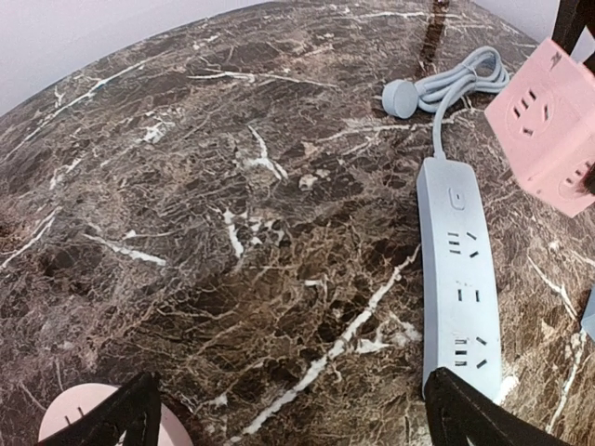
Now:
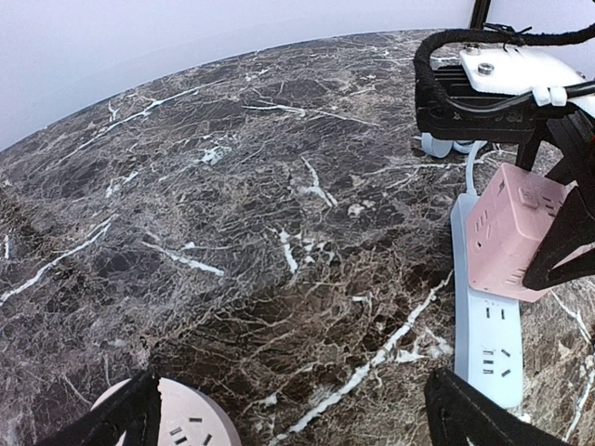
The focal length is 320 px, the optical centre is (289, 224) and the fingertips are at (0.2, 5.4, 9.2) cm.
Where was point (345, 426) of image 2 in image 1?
[302, 426]
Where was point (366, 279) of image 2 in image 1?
[320, 259]
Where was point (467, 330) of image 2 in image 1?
[435, 316]
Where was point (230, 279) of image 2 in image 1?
[172, 268]
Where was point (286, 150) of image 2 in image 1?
[233, 121]
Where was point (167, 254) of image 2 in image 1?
[109, 245]
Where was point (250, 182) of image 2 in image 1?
[193, 159]
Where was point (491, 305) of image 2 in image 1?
[463, 286]
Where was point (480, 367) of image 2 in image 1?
[451, 359]
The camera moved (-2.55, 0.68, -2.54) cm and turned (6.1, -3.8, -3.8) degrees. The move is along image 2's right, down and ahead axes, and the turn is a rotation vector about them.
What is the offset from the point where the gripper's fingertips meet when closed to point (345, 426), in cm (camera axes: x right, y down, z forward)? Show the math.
Match in image 1: (302, 426)
Lens distortion: noticeable, but triangulation still works here
Corrected for the turn = (302, 426) rotated by (-6.1, 3.8, 3.8) degrees = (309, 479)
Shift in y = 479 − 426 = 53 px
Pixels from centre = 479 − 224 = 255 px
Depth = (focal length × move down − pixels from centre × move ahead) / shift = (320 × 0.68 − 255 × (-2.54)) / 53 = (217.6 − (-647.7)) / 53 = 865.3 / 53 = 16.3 cm
Right of the camera ≈ 3.3 cm
Down from the camera ≈ 12.1 cm
From the fingertips = (right, down, depth) − fingertips = (3.3, 12.1, 16.3) − (0.2, 5.4, 9.2) = (3.1, 6.7, 7.1) cm
Would the fingertips close on that exact spot? no
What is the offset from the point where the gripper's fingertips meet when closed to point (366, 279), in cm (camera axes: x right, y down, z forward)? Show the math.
Match in image 1: (320, 259)
Lens distortion: too large to triangulate
Depth by eye ≈ 23.4 cm
Right of the camera ≈ 5.8 cm
Down from the camera ≈ 4.1 cm
From the fingertips = (right, down, depth) − fingertips = (5.8, 4.1, 23.4) − (0.2, 5.4, 9.2) = (5.6, -1.3, 14.2) cm
Would the fingertips close on that exact spot? no
